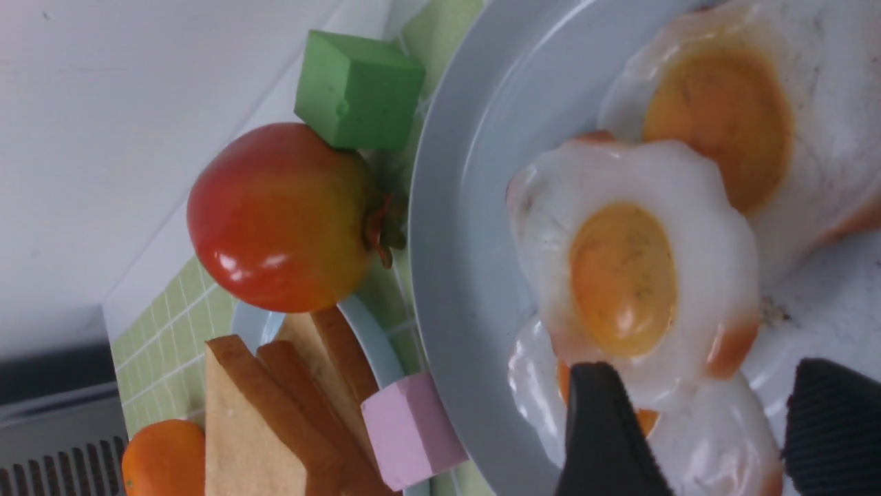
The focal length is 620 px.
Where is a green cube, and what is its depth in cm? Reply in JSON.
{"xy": [359, 88], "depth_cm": 23.2}
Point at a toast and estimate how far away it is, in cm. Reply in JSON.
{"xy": [270, 457], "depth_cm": 27.2}
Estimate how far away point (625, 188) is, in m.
0.164
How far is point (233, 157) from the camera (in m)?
0.234
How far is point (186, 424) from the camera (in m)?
0.497
